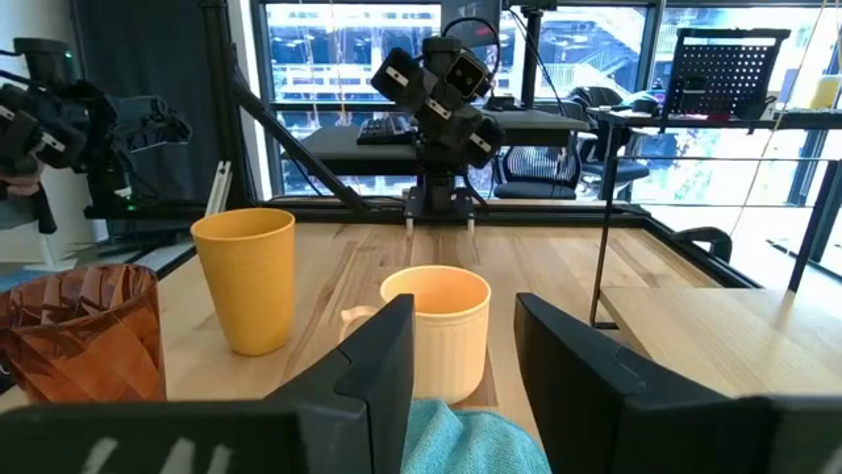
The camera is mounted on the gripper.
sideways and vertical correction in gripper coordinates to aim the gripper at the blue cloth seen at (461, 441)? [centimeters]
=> Right 1.1 centimeters, down 18.1 centimeters
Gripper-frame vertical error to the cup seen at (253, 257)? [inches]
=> Down 3.2 inches
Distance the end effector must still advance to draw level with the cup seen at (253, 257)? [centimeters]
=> Approx. 22.7 centimeters
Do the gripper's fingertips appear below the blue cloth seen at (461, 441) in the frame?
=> No
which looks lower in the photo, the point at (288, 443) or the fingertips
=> The point at (288, 443)
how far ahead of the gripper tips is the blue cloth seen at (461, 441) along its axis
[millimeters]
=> Approx. 132 millimeters
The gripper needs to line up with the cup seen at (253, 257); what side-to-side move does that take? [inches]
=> Left 6.1 inches
